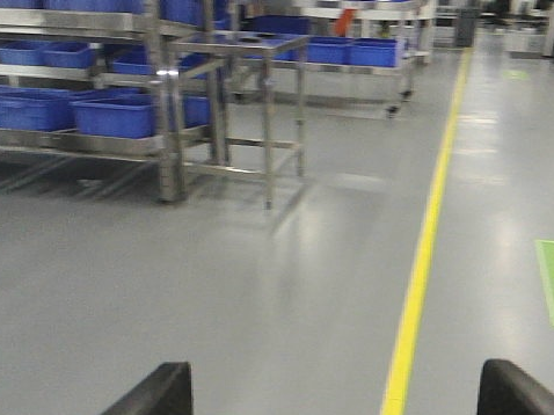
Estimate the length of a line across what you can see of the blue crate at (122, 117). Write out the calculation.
Real size ~ 36.7 cm
Edges: (77, 122), (153, 115)
Size in the image = sqrt((153 - 77)**2 + (122 - 115)**2) = 76 px
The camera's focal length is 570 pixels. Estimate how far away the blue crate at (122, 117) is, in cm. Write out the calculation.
Depth = focal length * real size / size in the image = 570 * 36.7 / 76 = 275.2 cm
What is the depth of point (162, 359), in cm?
181.8
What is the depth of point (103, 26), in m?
2.61
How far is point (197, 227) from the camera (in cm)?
276.9
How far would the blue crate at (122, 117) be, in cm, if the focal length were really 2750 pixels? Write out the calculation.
Depth = focal length * real size / size in the image = 2750 * 36.7 / 76 = 1328.0 cm
